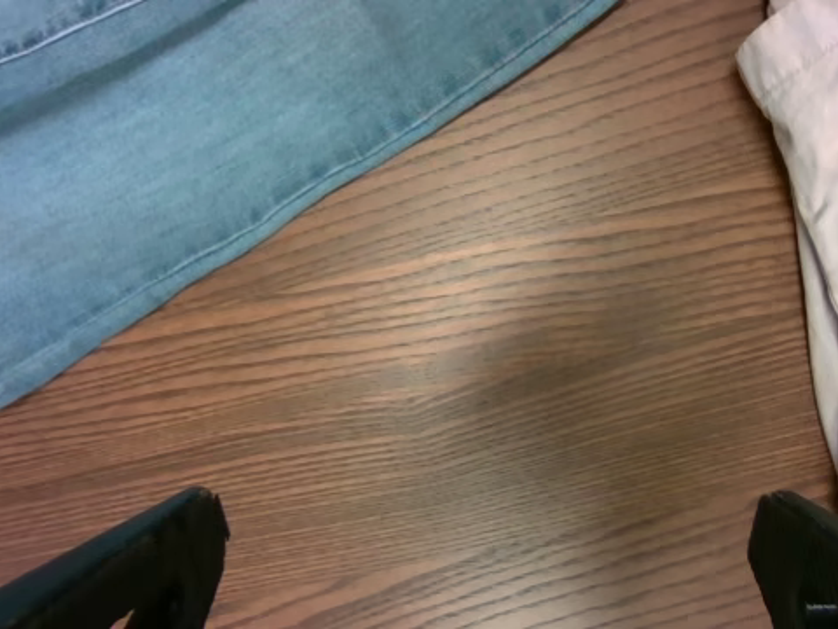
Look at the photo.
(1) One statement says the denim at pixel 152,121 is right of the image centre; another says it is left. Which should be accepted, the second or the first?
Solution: the second
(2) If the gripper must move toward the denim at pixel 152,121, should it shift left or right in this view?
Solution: left
